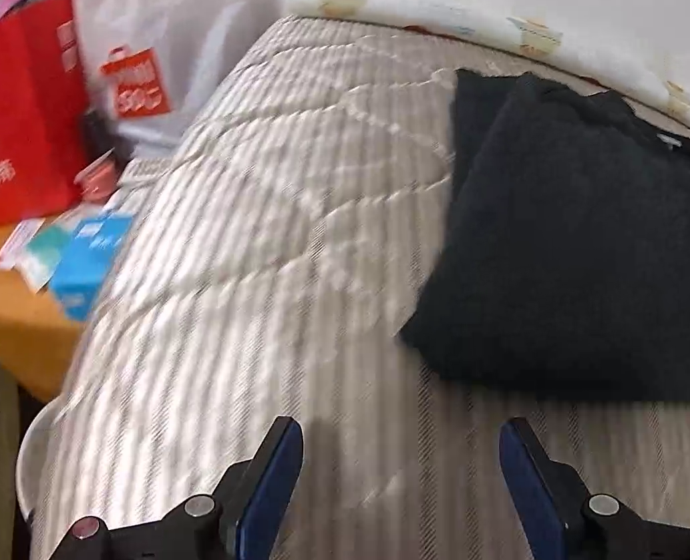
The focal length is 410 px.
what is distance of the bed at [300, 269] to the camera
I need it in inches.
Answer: 7.1 in
